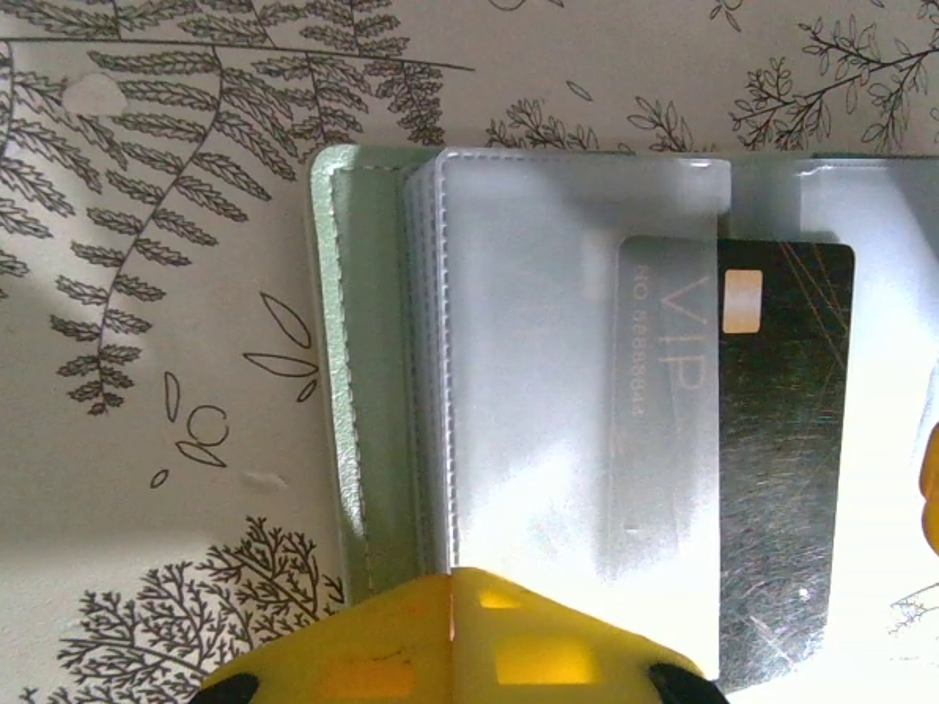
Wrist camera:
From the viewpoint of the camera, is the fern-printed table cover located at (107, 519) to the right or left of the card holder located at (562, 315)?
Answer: Left.
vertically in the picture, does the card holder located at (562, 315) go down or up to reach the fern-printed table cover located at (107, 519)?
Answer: Down.
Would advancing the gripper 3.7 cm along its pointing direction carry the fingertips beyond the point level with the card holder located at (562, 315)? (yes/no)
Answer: Yes.
